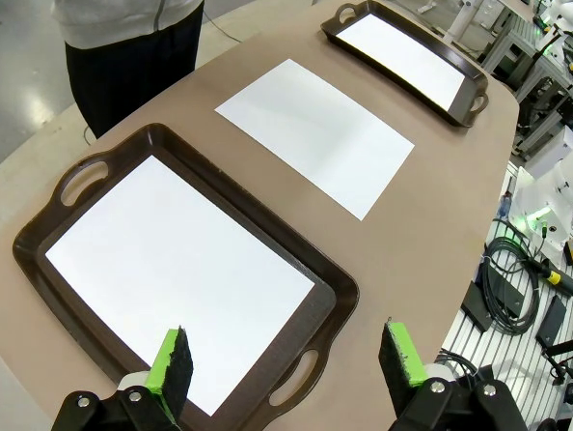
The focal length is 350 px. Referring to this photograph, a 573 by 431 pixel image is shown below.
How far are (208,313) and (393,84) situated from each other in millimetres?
580

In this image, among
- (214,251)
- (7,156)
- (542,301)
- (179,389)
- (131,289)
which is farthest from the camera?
(7,156)

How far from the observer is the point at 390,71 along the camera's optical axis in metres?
0.66

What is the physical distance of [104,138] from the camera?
48.4 centimetres

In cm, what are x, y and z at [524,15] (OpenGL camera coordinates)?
(139.1, 116.4, -143.9)

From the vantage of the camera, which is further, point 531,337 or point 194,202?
point 531,337

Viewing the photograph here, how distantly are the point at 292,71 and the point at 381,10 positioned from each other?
415 mm

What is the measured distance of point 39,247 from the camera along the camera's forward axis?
1.266 feet

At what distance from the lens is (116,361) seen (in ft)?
1.15

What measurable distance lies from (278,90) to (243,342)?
0.43m

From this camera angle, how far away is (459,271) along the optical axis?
0.52 metres

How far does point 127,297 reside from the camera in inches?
15.35

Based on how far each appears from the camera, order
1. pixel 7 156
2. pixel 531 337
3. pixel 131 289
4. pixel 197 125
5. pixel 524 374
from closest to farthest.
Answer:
pixel 131 289, pixel 197 125, pixel 524 374, pixel 531 337, pixel 7 156

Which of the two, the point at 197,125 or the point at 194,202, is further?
the point at 197,125

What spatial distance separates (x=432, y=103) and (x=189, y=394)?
673mm

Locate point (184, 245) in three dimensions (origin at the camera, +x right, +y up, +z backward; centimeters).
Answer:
(-13.1, -3.9, -43.5)

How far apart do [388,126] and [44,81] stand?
199.5 centimetres

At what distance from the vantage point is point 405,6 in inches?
112.25

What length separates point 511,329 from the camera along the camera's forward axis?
24.94 inches

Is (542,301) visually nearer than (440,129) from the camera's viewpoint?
No

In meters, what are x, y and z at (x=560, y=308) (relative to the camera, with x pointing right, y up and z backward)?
(0.726, -0.239, -0.689)

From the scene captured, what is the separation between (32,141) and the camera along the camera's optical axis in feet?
4.68

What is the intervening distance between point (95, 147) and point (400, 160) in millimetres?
509
